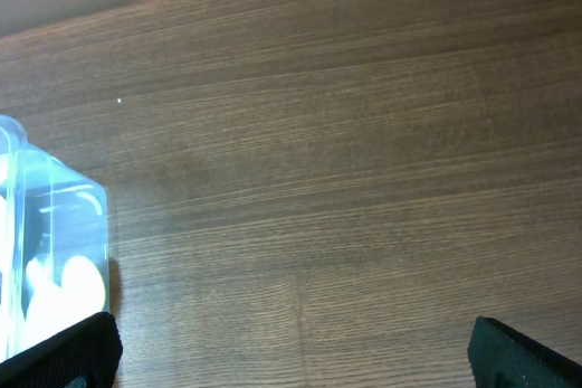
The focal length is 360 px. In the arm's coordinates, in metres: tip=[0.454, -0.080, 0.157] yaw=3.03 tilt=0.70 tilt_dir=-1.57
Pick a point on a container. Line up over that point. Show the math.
Container: pixel (22, 208)
Spot straight below the gripper: (316, 311)
Gap right in the picture: about -0.233 m
Gap up in the picture: about 0.076 m
Picture right, in the arm's axes = (cos(yaw), sin(yaw)) = (cos(3.03), sin(3.03)) = (-0.994, 0.111)
Picture up, in the arm's axes = (-sin(yaw), cos(yaw)) = (-0.111, -0.994)
Move = gap right * picture right + gap up * picture up = -0.233 * (-0.994, 0.111) + 0.076 * (-0.111, -0.994) = (0.223, -0.101) m
Goal = tip + move = (0.454, -0.080) + (0.223, -0.101) = (0.677, -0.181) m
Length of the move = sqrt(0.223^2 + (-0.101)^2) = 0.245 m
Lined up before moving (within 0.02 m)? 0.245 >= 0.02, so no
